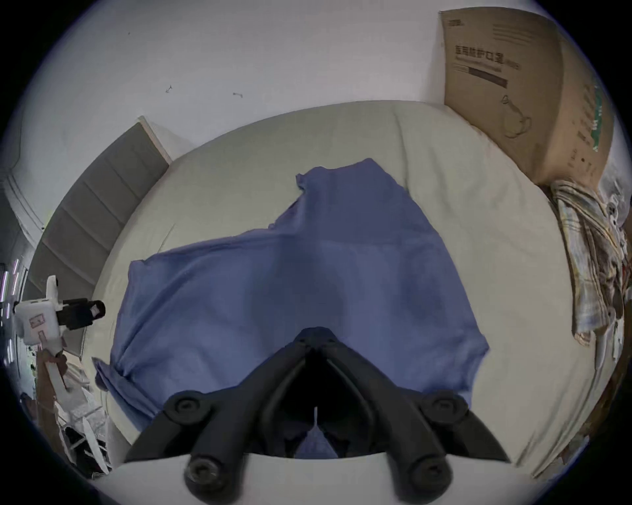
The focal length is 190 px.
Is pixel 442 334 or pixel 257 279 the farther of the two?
pixel 257 279

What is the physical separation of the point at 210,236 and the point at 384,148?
1.309ft

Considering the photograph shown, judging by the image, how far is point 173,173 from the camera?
64.8cm

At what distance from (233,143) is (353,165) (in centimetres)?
52.4

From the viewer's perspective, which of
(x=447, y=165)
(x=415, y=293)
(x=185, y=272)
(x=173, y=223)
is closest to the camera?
(x=415, y=293)

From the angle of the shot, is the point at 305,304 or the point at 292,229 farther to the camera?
the point at 292,229

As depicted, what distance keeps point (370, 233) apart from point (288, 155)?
0.306m

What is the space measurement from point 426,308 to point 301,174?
308mm

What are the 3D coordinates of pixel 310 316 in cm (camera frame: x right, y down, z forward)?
(-0.5, 6.7, 18.7)

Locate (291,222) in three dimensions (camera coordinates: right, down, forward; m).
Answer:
(-0.036, -0.045, 0.270)

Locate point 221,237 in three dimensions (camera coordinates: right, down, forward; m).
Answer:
(-0.162, -0.026, 0.295)

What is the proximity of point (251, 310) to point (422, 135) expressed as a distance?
524 millimetres

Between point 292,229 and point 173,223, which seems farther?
point 173,223

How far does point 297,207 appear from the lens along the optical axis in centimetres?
28.7

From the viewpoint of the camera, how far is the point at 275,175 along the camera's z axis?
36.7 centimetres

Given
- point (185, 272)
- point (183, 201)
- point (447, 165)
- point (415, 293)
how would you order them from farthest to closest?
1. point (183, 201)
2. point (447, 165)
3. point (185, 272)
4. point (415, 293)

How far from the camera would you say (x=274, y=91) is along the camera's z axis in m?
0.594

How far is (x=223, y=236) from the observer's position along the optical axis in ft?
0.983

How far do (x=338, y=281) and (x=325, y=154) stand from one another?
0.300m

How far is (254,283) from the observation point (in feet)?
0.722

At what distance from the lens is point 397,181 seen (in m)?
0.283

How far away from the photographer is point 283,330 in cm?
18.5

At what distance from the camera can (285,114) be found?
669 mm
